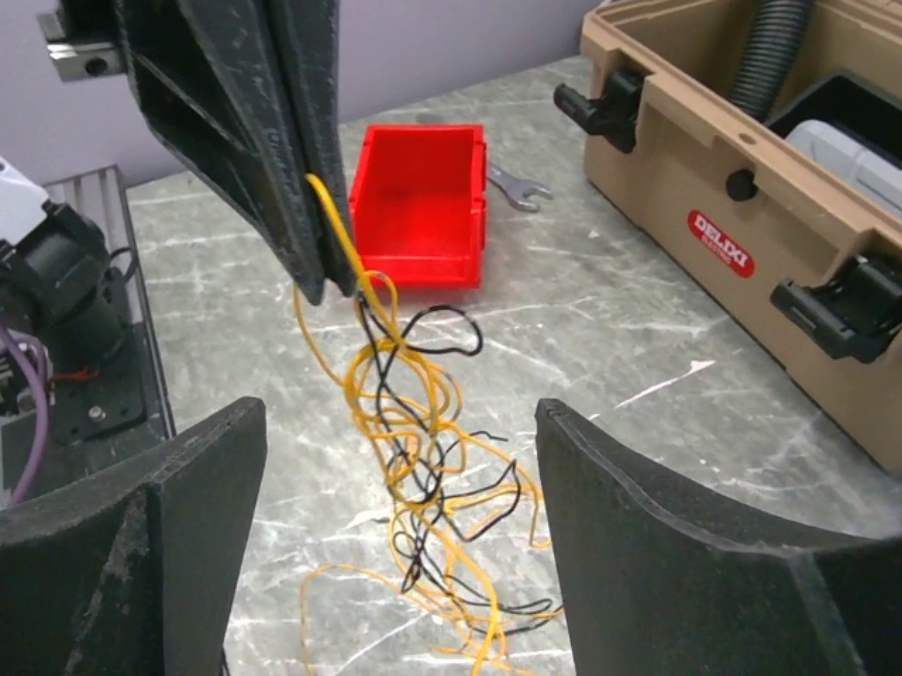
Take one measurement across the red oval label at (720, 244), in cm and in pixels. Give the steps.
Actual size ≈ 7.6 cm
Edges: (688, 215), (753, 273)
Size in the image = √((753 - 688)² + (273 - 215)²) = 87 px
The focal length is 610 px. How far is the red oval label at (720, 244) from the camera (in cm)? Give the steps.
Distance from the camera = focal length × actual size / size in the image = 610 × 7.6 / 87 = 53.3 cm
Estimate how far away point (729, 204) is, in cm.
47.9
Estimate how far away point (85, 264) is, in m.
0.468
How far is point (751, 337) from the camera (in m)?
0.524
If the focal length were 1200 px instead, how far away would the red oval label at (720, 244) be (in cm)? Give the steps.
Distance from the camera = focal length × actual size / size in the image = 1200 × 7.6 / 87 = 104.8 cm
